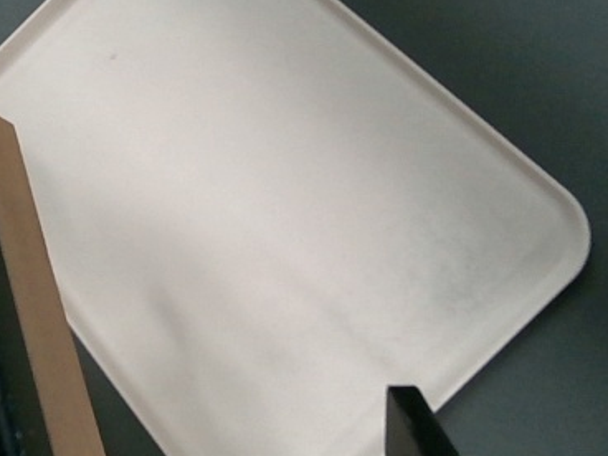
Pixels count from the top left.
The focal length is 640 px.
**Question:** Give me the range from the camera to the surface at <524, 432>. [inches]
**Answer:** 14.5

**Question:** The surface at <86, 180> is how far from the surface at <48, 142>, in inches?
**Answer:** 1.7

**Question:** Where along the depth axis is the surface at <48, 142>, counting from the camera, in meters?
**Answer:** 0.435

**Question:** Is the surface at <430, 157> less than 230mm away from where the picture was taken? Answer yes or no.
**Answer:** No

